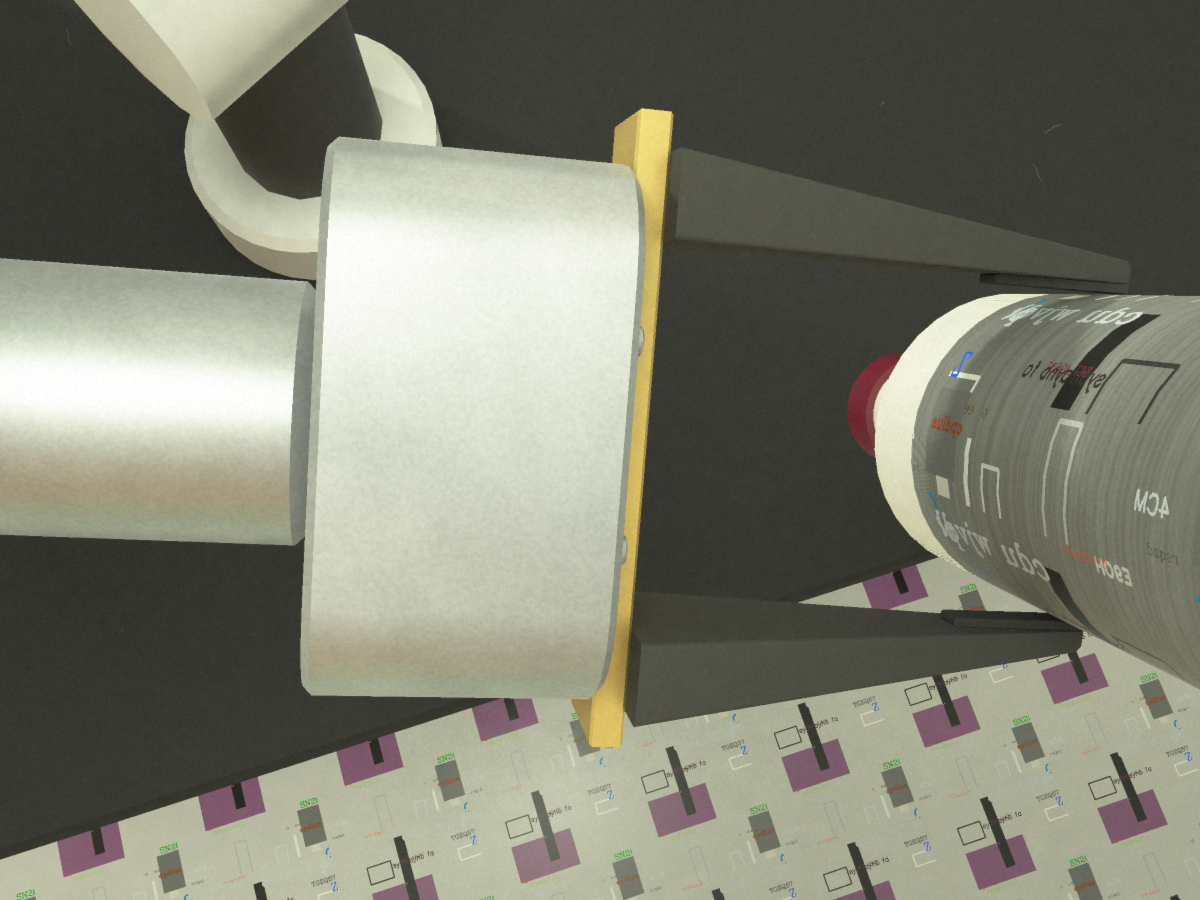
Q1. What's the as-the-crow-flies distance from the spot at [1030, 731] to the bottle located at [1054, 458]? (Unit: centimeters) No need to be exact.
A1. Approx. 123 cm.

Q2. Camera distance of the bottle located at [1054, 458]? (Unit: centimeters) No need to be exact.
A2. Approx. 19 cm.

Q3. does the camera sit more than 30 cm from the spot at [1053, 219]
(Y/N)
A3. Y.

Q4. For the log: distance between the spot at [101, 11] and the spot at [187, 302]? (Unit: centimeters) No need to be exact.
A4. Approx. 24 cm.

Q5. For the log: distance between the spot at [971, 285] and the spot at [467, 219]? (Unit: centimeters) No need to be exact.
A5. Approx. 38 cm.

